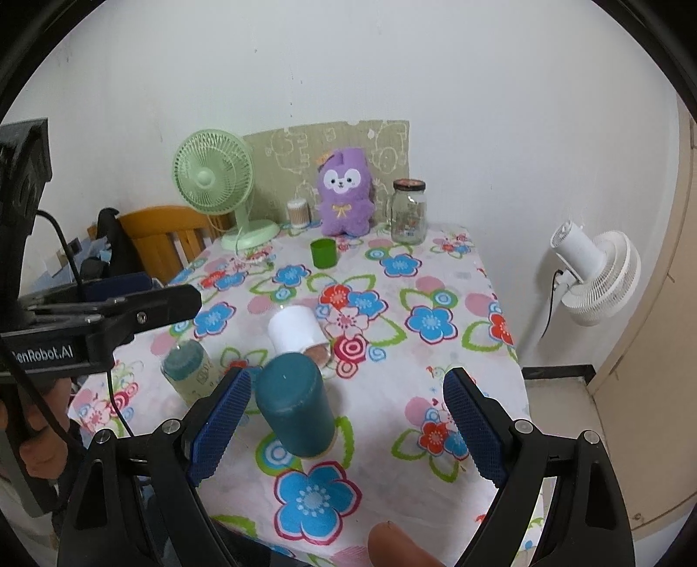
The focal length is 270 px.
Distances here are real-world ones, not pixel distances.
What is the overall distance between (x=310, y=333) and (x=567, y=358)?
126.2 cm

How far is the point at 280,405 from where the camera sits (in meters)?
0.182

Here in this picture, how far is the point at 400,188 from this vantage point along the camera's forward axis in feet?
1.747

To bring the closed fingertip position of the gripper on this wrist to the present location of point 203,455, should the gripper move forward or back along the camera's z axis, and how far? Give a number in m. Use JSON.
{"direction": "back", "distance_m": 0.065}

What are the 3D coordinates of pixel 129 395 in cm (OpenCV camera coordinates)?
(-34.3, 15.5, 29.8)

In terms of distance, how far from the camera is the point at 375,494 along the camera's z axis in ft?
0.674

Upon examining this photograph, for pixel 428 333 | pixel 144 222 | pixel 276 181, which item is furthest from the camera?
pixel 144 222

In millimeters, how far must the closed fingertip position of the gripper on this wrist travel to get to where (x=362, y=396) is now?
192

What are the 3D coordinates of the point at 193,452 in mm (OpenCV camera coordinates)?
(-46, 47, 61)

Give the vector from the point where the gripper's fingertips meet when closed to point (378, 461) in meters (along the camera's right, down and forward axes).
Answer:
(0.032, 0.130, 0.105)

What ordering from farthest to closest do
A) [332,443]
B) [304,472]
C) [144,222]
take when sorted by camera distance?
[144,222] → [332,443] → [304,472]

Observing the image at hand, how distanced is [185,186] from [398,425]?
65.3 centimetres

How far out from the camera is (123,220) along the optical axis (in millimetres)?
814

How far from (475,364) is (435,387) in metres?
0.069

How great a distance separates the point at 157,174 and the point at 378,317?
93.3 cm

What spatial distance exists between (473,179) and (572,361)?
103.0 cm

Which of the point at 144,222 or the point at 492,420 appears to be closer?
the point at 492,420

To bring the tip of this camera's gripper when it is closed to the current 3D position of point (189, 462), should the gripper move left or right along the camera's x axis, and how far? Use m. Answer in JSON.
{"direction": "left", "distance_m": 0.048}

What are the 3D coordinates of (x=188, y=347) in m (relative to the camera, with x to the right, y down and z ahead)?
(-0.193, 0.061, 0.283)

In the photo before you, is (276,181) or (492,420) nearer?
(492,420)

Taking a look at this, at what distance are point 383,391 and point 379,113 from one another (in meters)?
0.626

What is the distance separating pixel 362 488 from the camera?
21.2cm

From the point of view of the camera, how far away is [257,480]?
8.65 inches

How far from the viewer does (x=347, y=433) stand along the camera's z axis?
0.869ft

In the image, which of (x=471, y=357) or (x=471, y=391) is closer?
(x=471, y=391)

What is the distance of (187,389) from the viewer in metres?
0.264

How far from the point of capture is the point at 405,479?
0.706 ft
